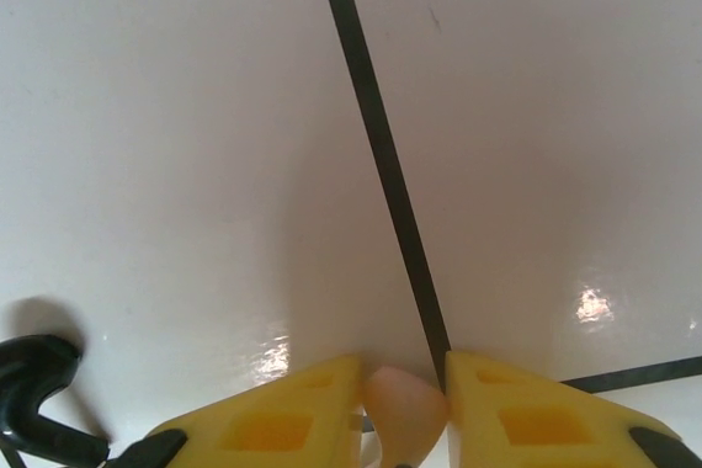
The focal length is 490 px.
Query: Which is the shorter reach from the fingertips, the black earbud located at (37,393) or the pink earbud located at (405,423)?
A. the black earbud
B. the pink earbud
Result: B
